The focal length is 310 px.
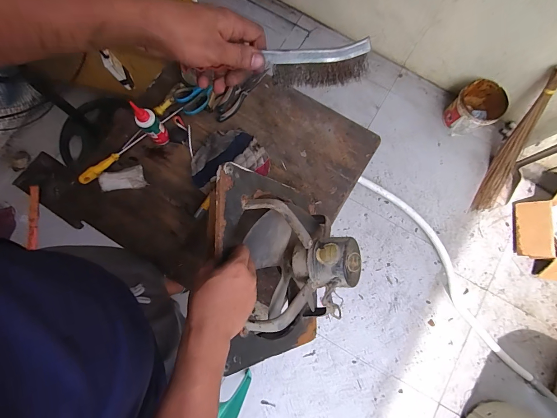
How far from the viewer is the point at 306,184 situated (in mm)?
751

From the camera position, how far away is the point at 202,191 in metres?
0.726

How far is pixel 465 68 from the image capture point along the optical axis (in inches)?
57.11

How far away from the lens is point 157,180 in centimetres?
74.7

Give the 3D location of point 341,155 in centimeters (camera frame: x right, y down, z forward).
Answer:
(16.0, -13.5, 77.4)

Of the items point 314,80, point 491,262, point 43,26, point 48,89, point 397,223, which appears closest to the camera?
point 43,26

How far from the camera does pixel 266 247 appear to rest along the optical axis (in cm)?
50.7

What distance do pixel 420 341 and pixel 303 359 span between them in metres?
0.660

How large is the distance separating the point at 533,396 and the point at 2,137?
112.60 inches

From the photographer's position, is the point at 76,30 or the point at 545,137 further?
the point at 545,137

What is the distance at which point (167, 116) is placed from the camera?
0.772m

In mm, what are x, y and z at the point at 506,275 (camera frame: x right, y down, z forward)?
(1215, 352, 1638)

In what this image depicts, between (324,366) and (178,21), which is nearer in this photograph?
(178,21)

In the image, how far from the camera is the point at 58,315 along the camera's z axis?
0.270 meters

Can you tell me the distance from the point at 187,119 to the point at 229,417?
0.891 metres

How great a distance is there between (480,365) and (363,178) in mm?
1122

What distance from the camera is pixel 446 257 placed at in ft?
4.742

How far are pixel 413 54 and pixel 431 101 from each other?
0.248 m

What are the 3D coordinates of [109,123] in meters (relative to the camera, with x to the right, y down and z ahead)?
(-0.827, -0.419, 1.499)

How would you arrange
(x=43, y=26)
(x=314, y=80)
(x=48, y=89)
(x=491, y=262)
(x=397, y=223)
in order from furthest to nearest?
(x=491, y=262) → (x=397, y=223) → (x=48, y=89) → (x=314, y=80) → (x=43, y=26)

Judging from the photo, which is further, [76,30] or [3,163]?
[3,163]

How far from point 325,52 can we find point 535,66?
144.5 centimetres

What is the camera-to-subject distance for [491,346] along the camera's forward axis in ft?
5.113
